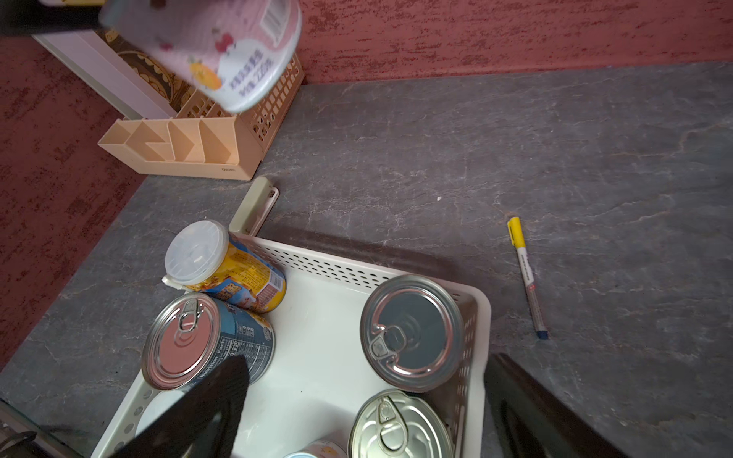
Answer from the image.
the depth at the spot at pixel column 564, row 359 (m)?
0.270 meters.
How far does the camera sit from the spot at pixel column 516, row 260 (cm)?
32.7 centimeters.
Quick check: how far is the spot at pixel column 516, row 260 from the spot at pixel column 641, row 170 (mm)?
211 millimeters.
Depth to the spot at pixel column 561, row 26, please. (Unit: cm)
43.8 centimeters.
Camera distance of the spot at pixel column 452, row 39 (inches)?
19.6 inches.
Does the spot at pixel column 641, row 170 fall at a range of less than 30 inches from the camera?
Yes.
